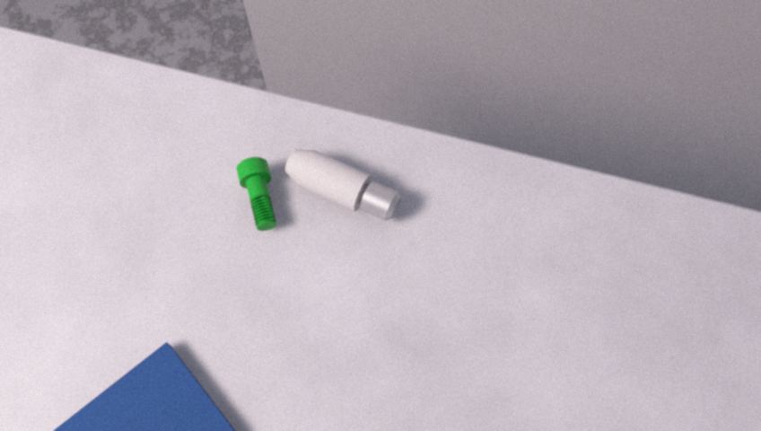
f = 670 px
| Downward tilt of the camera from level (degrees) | 66 degrees |
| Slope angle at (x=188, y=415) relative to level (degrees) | 0 degrees |
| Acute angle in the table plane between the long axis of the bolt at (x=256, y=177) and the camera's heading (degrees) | 16 degrees |
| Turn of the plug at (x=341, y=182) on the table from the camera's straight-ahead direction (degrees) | 64 degrees |
